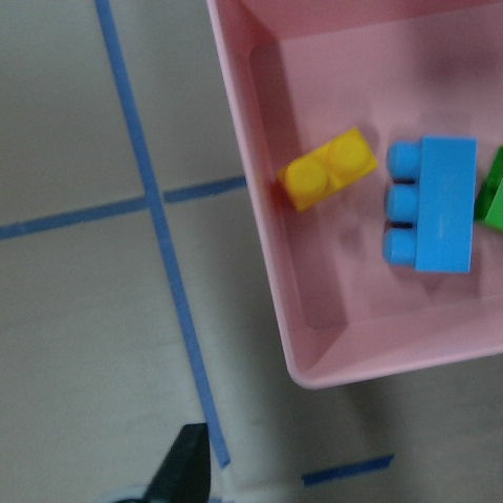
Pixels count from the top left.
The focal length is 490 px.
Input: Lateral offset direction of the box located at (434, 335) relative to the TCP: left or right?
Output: Right.
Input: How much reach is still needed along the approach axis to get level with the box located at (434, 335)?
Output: 5.9 in.
